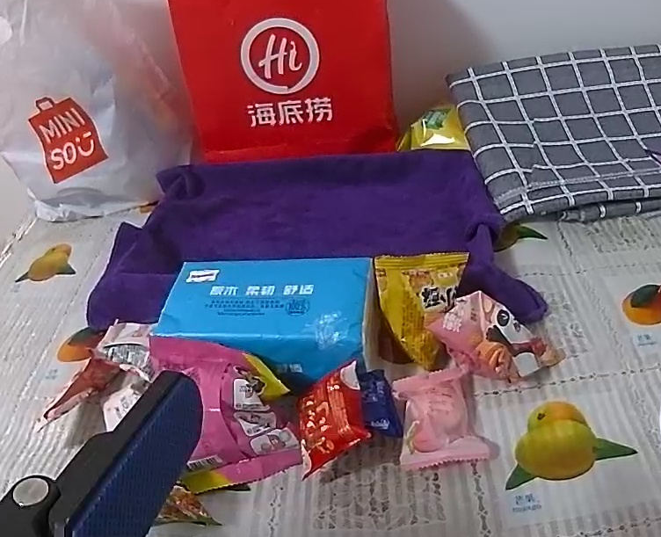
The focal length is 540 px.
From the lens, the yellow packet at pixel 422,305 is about 0.364 m away.
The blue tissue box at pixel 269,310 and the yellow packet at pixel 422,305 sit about 0.105 m from each other.
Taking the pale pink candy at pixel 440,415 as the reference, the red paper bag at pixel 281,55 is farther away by 0.203 m.
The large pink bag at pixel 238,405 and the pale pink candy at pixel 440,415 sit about 0.125 m from each other.
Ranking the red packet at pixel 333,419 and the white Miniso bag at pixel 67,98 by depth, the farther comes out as the white Miniso bag.
